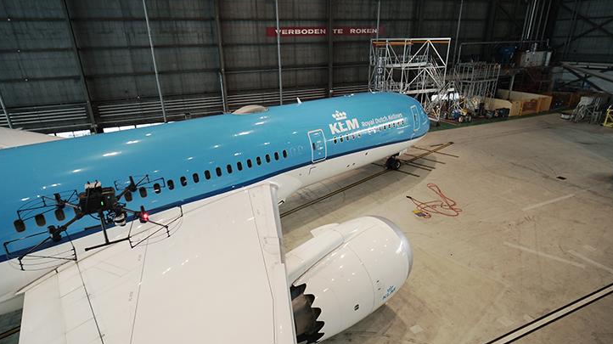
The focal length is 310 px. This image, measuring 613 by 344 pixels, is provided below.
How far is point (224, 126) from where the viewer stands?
897 cm

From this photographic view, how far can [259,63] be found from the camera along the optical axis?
2069 cm

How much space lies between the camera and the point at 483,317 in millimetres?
6853

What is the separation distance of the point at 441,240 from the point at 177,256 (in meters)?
7.60

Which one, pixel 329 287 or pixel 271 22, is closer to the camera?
pixel 329 287

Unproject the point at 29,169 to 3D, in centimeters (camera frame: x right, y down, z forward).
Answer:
(-540, -5, 615)

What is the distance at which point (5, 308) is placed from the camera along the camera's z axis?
5835mm

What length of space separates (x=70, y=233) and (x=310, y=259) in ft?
15.3

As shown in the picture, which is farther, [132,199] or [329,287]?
[132,199]

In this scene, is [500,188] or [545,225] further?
[500,188]

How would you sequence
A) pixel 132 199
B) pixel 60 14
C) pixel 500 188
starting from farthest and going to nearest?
pixel 60 14 > pixel 500 188 > pixel 132 199

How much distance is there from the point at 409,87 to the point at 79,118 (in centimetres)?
2108

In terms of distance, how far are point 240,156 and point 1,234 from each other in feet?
16.2

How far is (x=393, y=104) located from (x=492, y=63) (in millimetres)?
19637

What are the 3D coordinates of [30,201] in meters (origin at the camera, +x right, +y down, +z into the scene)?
(-5.10, 0.55, 5.81)

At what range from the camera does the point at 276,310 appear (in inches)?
165

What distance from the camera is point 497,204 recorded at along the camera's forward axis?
11571 millimetres

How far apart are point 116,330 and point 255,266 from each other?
2051mm

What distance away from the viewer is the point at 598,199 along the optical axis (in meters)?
11.8

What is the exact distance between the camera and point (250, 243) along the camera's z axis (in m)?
5.93

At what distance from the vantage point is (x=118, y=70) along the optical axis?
58.8 ft

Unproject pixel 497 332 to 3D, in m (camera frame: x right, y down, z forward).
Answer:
(4.03, 3.37, 6.49)

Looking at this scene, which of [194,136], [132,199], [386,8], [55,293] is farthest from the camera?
[386,8]
